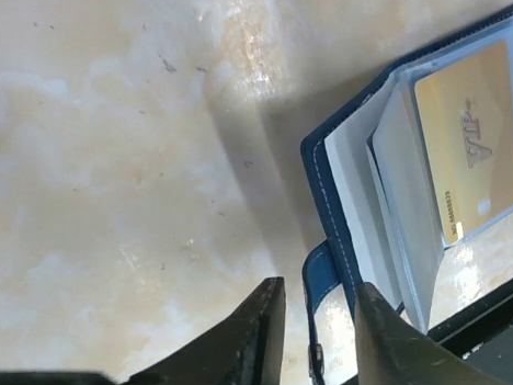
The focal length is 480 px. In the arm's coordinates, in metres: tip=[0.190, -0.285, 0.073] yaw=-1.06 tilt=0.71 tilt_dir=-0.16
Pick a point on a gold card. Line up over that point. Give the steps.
Gold card: at (464, 92)
Where the gripper would land: (248, 237)
Error right in the image ≈ 0.099 m
Error up in the image ≈ 0.058 m
Image right, in the arm's axes = (cos(yaw), sin(yaw)) = (cos(-1.06), sin(-1.06)) = (0.489, -0.872)
Image up, in the arm's axes = (-sin(yaw), cos(yaw)) = (0.872, 0.489)
Move = error right × image right + error up × image up = 0.099 × (0.489, -0.872) + 0.058 × (0.872, 0.489) = (0.099, -0.058) m
New position = tip + move = (0.190, -0.285) + (0.099, -0.058) = (0.289, -0.343) m
Distance to move = √(0.099² + (-0.058)²) = 0.115 m
Lined up before moving (within 0.02 m)? 0.115 ≥ 0.02, so no
